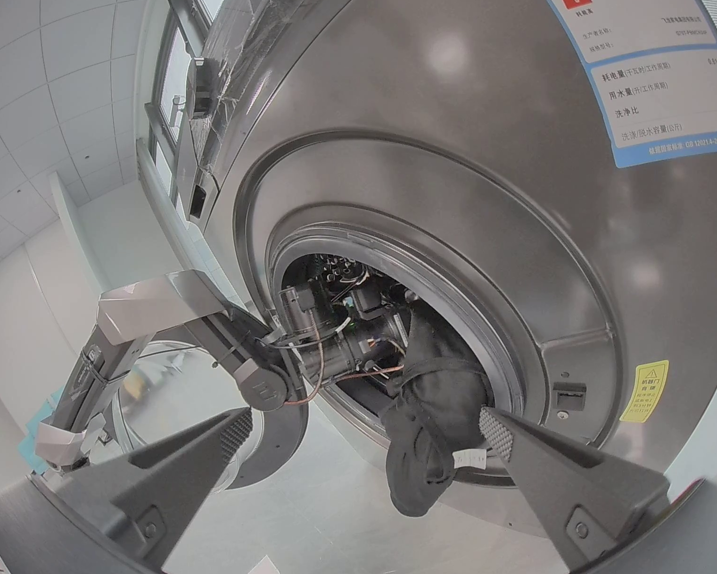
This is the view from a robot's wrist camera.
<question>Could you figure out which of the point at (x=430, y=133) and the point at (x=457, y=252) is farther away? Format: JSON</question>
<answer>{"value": "point at (x=457, y=252)"}</answer>
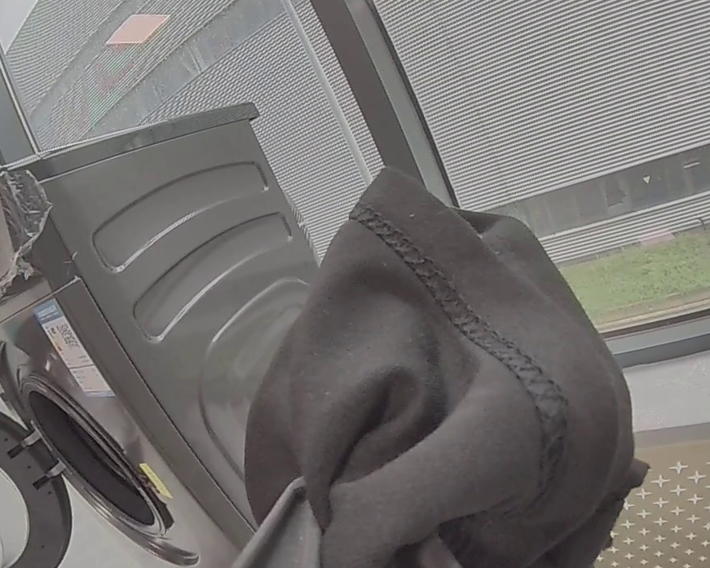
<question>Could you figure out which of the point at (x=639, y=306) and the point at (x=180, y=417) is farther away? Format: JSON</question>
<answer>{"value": "point at (x=639, y=306)"}</answer>
